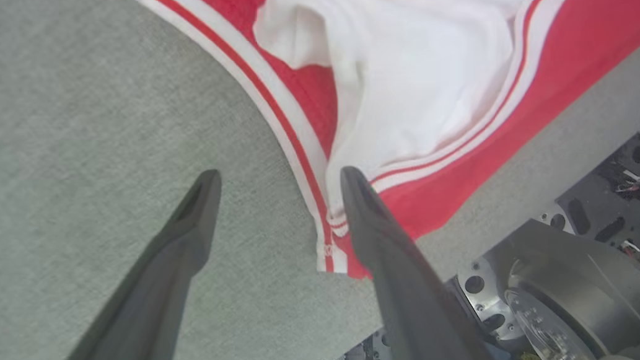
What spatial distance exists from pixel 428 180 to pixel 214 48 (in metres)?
0.12

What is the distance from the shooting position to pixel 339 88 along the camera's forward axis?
0.11m

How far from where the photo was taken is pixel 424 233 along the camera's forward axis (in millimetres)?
165

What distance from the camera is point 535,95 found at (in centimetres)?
14.7

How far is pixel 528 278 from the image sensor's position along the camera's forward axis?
39.2cm

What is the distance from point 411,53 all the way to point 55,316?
0.658ft

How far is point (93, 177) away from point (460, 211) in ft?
0.60

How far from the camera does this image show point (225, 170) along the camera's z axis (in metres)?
0.14

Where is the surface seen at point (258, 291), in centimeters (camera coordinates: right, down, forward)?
(-3.2, 5.7, 15.9)

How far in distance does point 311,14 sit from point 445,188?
0.11 metres

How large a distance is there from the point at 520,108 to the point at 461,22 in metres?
0.06

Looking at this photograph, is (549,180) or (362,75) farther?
(549,180)

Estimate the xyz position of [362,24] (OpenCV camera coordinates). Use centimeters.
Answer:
(1.5, -5.4, 10.2)

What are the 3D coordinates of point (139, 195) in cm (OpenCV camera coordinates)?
(-8.1, 0.7, 13.1)

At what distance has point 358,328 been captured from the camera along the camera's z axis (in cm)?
18.5

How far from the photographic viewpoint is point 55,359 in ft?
0.48

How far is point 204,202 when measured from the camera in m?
0.09

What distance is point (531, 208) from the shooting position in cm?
18.8

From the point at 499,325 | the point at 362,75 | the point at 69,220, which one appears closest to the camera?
the point at 362,75

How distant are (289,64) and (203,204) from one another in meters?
0.07

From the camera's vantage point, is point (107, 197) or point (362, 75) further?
point (107, 197)

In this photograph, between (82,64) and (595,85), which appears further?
(595,85)

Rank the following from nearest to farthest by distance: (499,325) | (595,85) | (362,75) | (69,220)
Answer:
1. (362,75)
2. (69,220)
3. (595,85)
4. (499,325)
